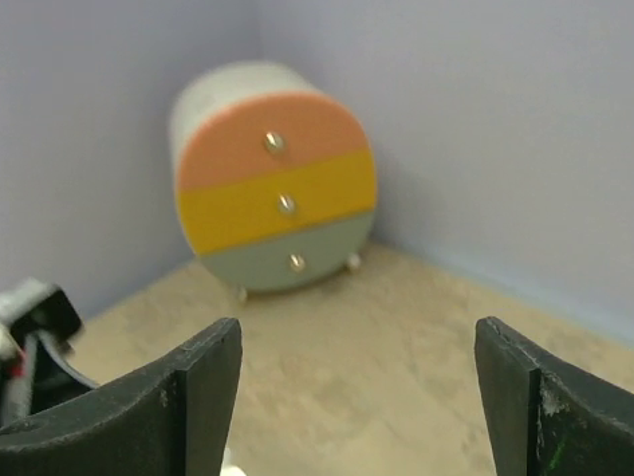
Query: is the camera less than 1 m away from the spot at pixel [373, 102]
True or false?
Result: true
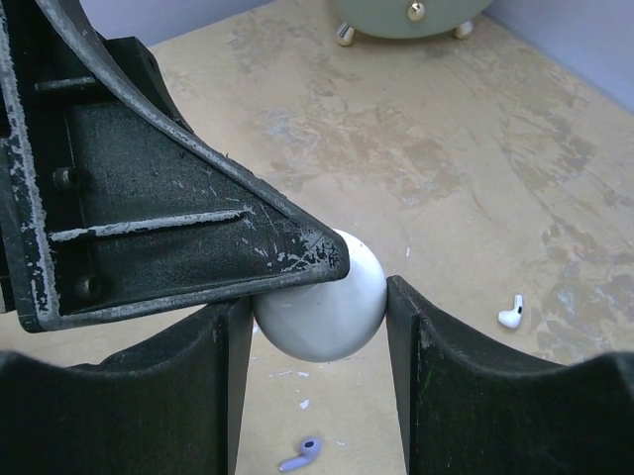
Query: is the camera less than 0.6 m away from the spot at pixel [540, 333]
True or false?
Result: true
